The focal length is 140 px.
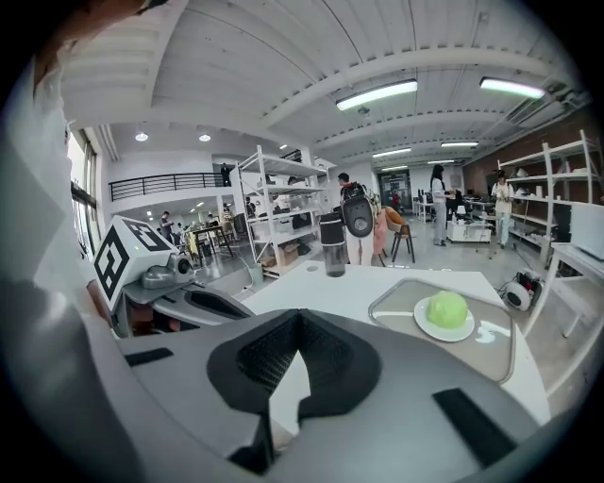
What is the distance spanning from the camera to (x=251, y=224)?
2235 millimetres

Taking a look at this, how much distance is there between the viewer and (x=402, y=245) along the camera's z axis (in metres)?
2.669

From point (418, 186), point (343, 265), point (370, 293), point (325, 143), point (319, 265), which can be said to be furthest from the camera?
point (418, 186)

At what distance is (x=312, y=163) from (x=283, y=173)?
1326 mm

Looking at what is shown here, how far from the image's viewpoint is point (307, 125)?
274.8cm

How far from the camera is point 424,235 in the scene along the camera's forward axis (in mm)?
3017

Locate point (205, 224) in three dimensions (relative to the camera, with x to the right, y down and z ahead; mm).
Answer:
(-2000, -306, 2660)

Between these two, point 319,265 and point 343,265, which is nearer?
point 343,265

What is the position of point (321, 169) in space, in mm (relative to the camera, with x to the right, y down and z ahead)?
(460, -1550, 2984)

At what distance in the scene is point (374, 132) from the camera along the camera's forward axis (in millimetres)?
2804

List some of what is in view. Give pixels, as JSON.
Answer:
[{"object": "vegetable", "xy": [446, 309]}]

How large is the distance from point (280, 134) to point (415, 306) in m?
3.527

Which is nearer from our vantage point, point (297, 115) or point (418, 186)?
point (297, 115)

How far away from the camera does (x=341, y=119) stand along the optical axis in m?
2.544

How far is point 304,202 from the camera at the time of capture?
274.6cm

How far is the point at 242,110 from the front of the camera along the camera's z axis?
1.850m

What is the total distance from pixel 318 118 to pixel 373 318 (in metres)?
3.506

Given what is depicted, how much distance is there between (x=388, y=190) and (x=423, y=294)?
5.968 m
